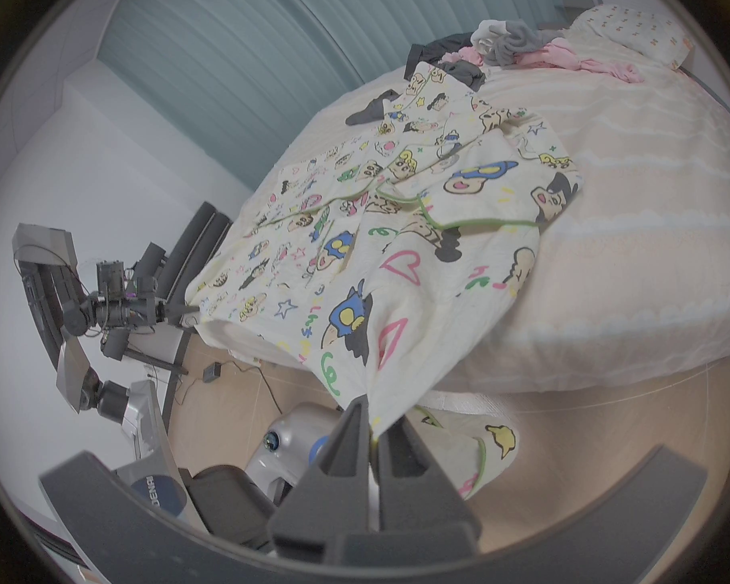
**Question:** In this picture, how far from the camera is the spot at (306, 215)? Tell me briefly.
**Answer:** The estimated depth of the spot at (306, 215) from the camera is 11.7 inches.

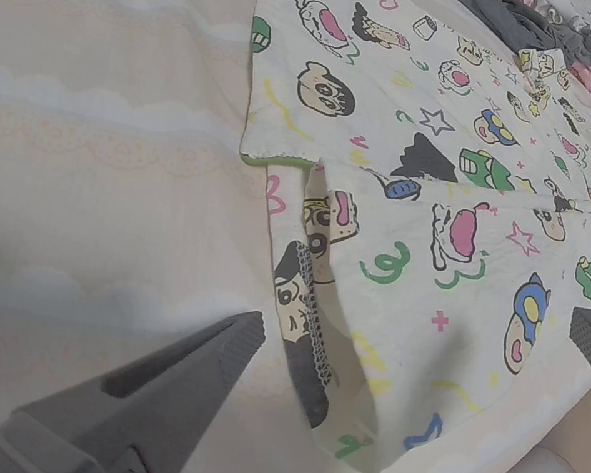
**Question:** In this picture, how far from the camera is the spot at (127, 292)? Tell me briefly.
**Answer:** The estimated depth of the spot at (127, 292) from the camera is 4.5 inches.

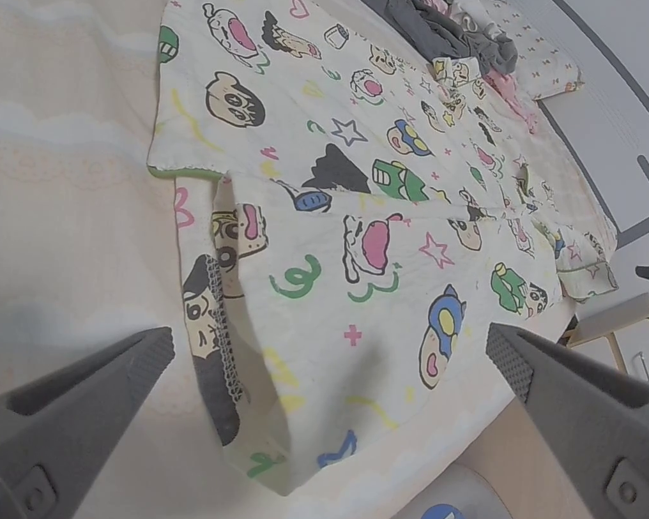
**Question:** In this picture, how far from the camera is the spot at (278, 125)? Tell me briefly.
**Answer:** The estimated depth of the spot at (278, 125) from the camera is 7.1 inches.

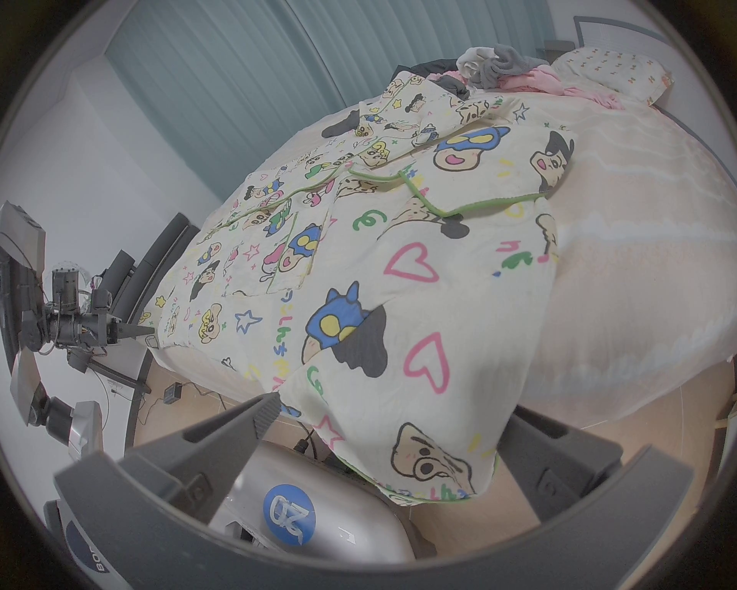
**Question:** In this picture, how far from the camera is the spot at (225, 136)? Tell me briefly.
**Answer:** The estimated depth of the spot at (225, 136) from the camera is 48.2 inches.

